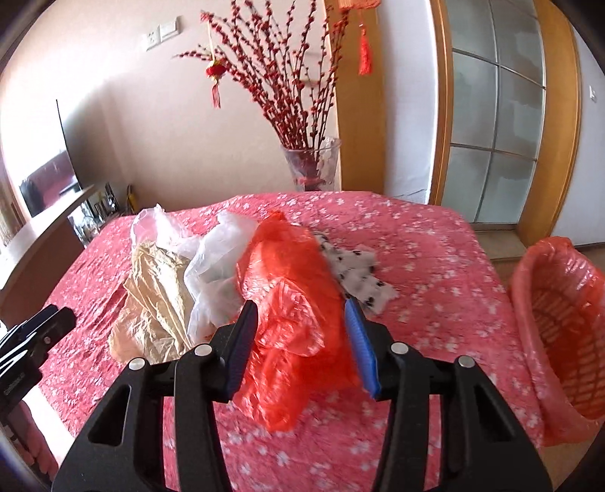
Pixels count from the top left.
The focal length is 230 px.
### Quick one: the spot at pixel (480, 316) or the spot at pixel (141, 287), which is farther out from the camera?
the spot at pixel (141, 287)

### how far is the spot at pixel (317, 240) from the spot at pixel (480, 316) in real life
roughly 16.8cm

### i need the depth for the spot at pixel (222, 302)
roughly 16.9cm

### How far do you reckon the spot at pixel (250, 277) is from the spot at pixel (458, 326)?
roughly 17.9cm

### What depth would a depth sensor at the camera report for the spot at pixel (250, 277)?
roughly 17.3cm

